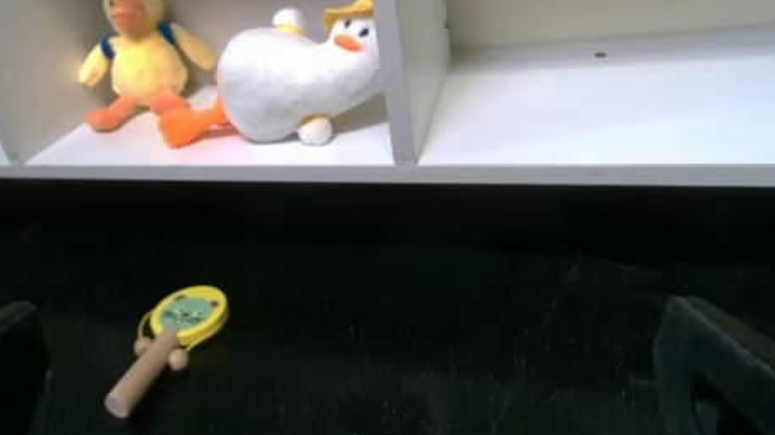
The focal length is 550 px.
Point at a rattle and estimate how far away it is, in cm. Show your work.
Position in the image: (189, 314)
Edges: (104, 404), (214, 288)
Apparent span = √((214 - 104)² + (404 - 288)²) = 160 px
Real span ≈ 9.6 cm
Depth = focal length · real span / apparent span = 550 · 9.6 / 160 = 33.0 cm
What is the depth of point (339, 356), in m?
0.313
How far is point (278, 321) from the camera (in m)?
0.349
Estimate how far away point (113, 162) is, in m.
0.402
